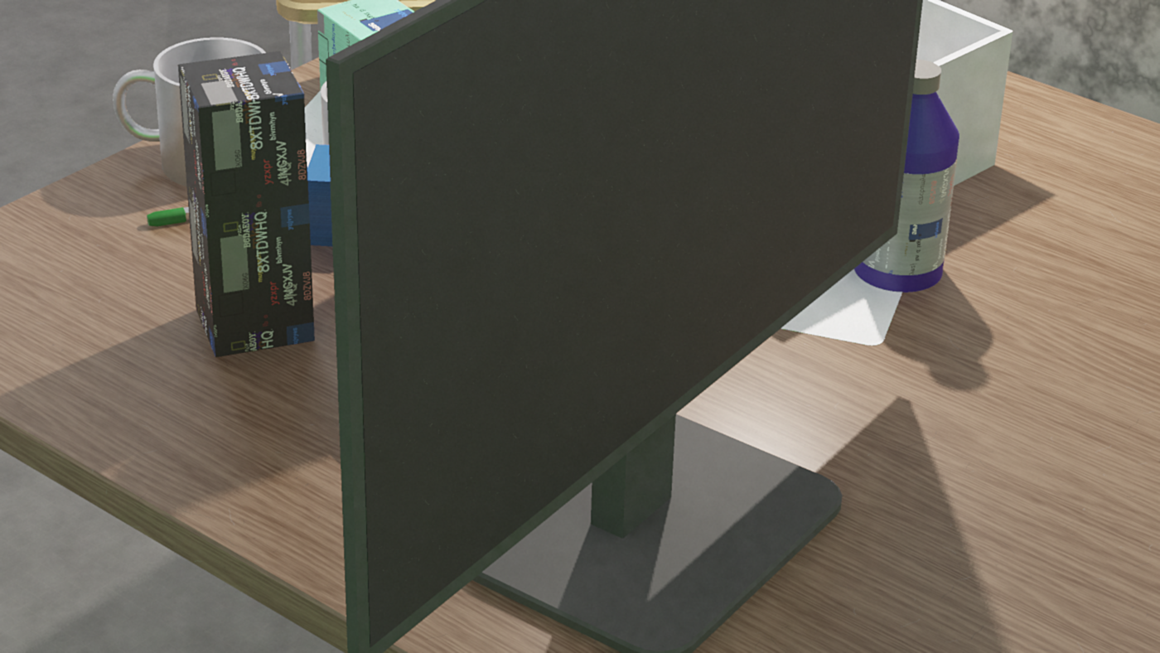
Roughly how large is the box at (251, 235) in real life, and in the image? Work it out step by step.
Actual span ~ 20.9 cm
Edges: (239, 56), (260, 349)
Span in pixels = sqrt((260 - 239)**2 + (349 - 56)**2) = 294 px
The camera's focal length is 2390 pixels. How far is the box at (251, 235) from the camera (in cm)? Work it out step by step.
Depth = focal length * actual span / span in pixels = 2390 * 20.9 / 294 = 169.9 cm
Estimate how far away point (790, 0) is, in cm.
142.7
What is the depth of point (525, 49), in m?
1.207
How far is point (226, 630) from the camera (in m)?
2.786
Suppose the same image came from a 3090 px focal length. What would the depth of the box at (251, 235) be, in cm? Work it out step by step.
Depth = focal length * actual span / span in pixels = 3090 * 20.9 / 294 = 219.7 cm
